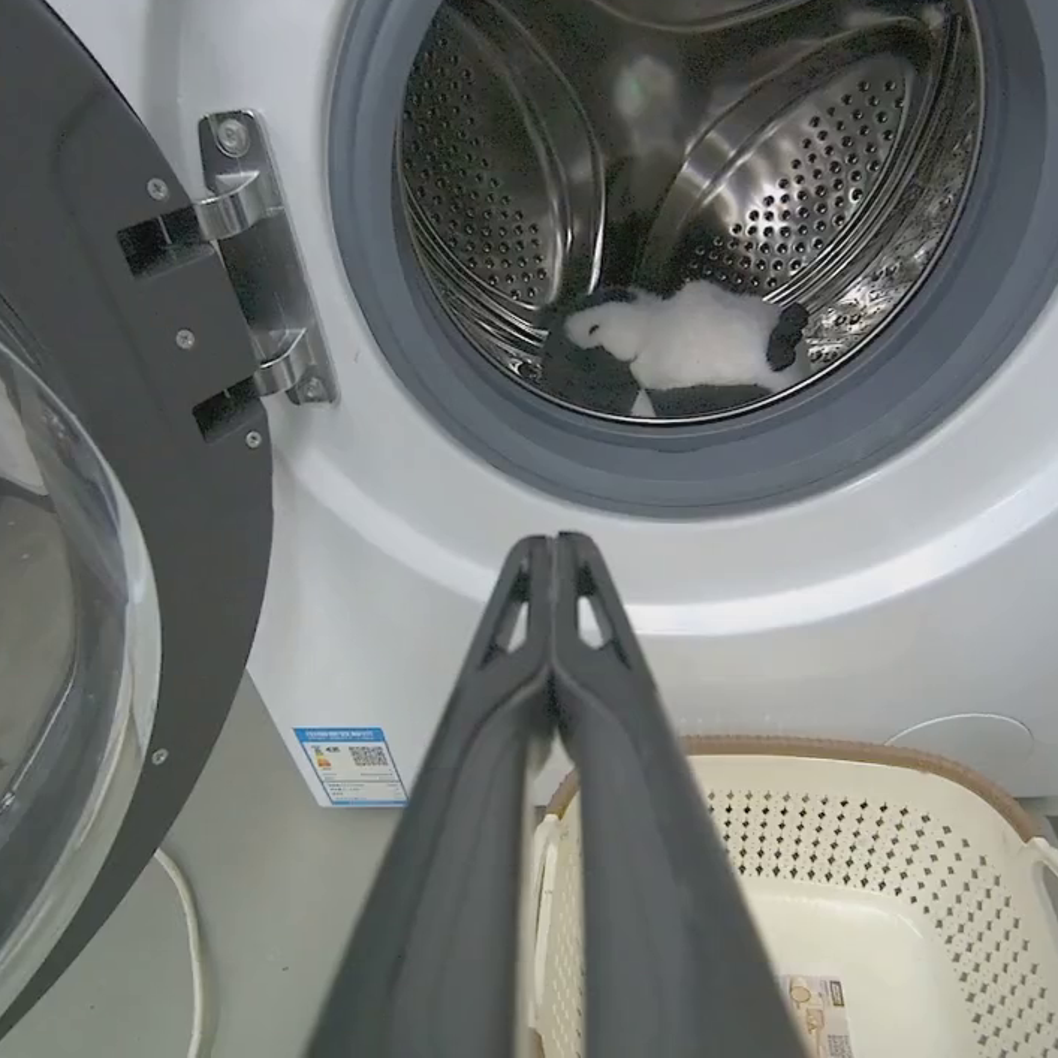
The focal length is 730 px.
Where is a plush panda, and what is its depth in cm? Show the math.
Position in the image: (680, 356)
Edges: (545, 361), (801, 340)
Size in the image = sqrt((801 - 545)^2 + (361 - 340)^2) = 257 px
Physical size ≈ 20.1 cm
Depth = focal length * physical size / size in the image = 730 * 20.1 / 257 = 57.1 cm
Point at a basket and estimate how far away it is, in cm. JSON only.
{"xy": [892, 858], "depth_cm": 50.8}
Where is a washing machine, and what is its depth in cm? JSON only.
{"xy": [101, 434], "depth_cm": 27.8}
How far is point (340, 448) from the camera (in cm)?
41.4
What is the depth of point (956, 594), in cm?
42.9
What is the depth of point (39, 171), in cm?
23.9
